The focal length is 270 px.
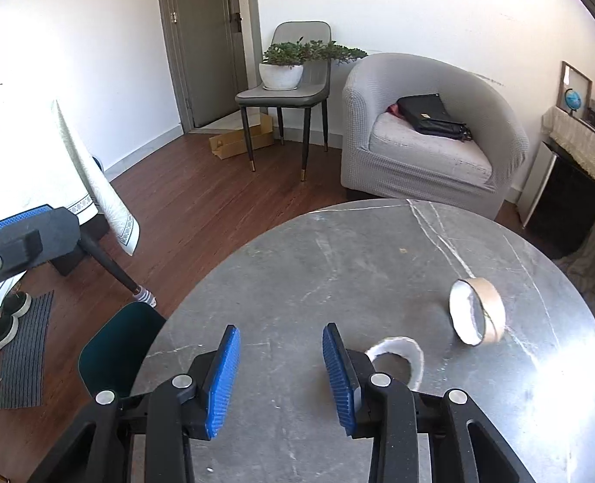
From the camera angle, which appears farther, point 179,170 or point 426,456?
point 179,170

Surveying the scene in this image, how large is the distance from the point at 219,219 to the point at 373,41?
1.229 meters

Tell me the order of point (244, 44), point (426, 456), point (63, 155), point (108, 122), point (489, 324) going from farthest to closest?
point (244, 44) > point (108, 122) > point (63, 155) > point (489, 324) > point (426, 456)

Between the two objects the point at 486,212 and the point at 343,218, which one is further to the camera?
the point at 486,212

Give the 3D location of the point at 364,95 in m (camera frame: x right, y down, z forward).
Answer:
(0.230, -0.492, 0.778)

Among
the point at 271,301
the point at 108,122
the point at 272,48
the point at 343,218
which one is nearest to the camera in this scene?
the point at 271,301

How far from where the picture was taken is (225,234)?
104.1 centimetres

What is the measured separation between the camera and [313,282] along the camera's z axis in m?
0.211

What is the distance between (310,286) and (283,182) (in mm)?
1162

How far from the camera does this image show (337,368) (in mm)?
86

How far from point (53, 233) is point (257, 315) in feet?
0.488

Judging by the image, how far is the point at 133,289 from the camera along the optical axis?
27.93 inches

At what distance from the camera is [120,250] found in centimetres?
99.7

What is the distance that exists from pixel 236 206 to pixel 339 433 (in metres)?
1.132

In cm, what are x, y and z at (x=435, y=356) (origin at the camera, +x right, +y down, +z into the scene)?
(10.1, 8.0, 15.9)

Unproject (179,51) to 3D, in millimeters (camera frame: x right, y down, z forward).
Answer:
(-917, -1584, 1602)

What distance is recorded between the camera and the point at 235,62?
2.149 metres

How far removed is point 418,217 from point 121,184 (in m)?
1.810

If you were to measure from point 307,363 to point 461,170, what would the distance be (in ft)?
3.034

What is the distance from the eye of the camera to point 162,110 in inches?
69.53

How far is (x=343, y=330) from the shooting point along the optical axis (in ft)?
0.587

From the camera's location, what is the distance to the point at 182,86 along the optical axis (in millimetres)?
1794

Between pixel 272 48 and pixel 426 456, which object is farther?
pixel 272 48
